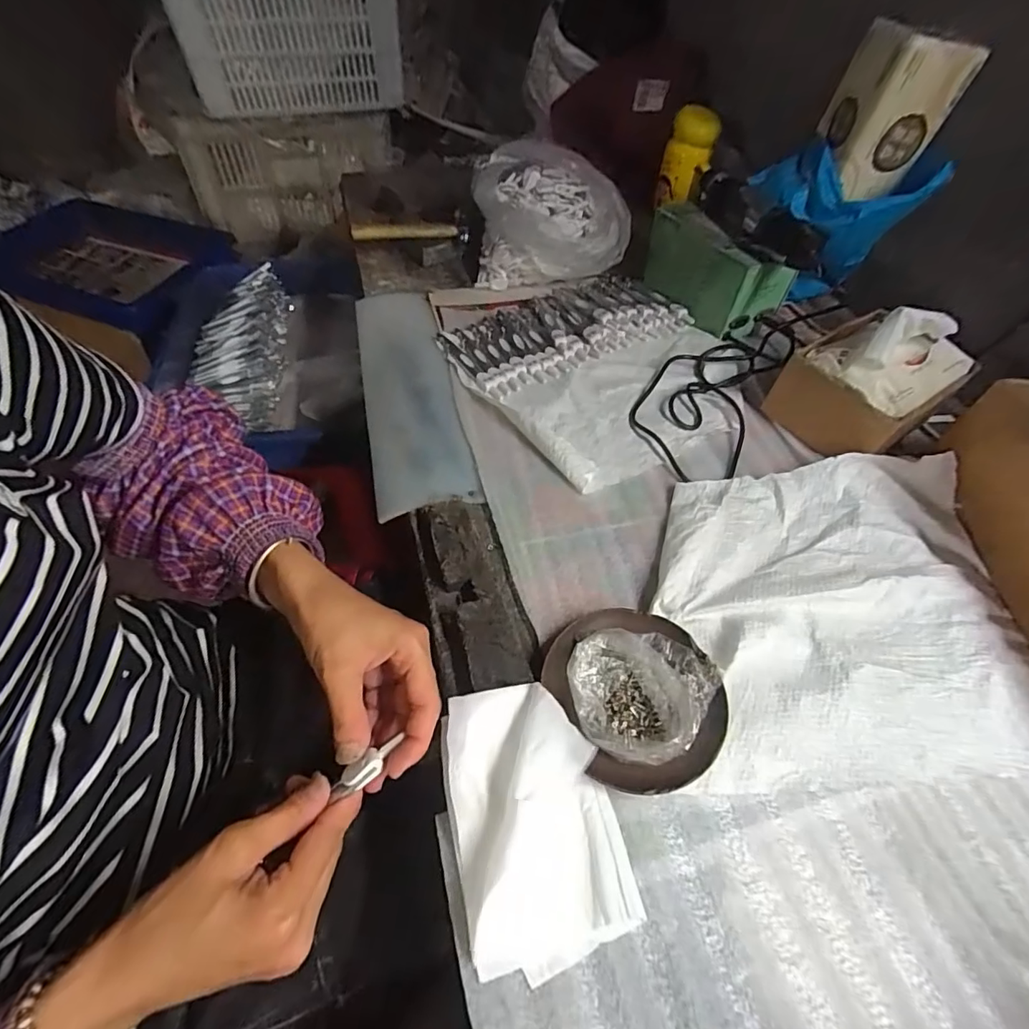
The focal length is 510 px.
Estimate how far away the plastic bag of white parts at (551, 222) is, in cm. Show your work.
Edges: (480, 213), (630, 214)
Actual span ~ 19.7 cm
Span in pixels = sqrt((630 - 480)**2 + (214 - 213)**2) = 150 px
Distance from the camera = focal length * actual span / span in pixels = 510 * 19.7 / 150 = 67.0 cm
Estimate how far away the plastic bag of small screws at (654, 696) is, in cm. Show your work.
Edges: (568, 687), (721, 687)
Actual span ~ 9.8 cm
Span in pixels = 721 - 568 = 153 px
Distance from the camera = focal length * actual span / span in pixels = 510 * 9.8 / 153 = 32.7 cm
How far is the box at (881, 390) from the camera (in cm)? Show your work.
Edges: (797, 439), (951, 317)
Actual span ~ 18.9 cm
Span in pixels = sqrt((951 - 797)**2 + (439 - 317)**2) = 196 px
Distance from the camera = focal length * actual span / span in pixels = 510 * 18.9 / 196 = 49.2 cm
